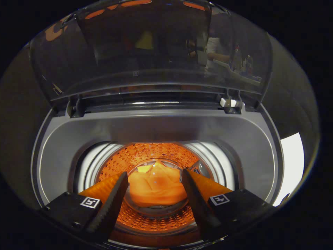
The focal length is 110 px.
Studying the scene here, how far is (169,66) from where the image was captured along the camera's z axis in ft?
0.430

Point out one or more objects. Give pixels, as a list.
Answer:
- drum [144, 156]
- clear lid [144, 48]
- washing machine [151, 128]
- grey top panel [68, 139]
- orange shirt [156, 189]

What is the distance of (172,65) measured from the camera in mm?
131

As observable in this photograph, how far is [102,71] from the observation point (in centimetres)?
12.1

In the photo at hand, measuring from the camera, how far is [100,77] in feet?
0.416
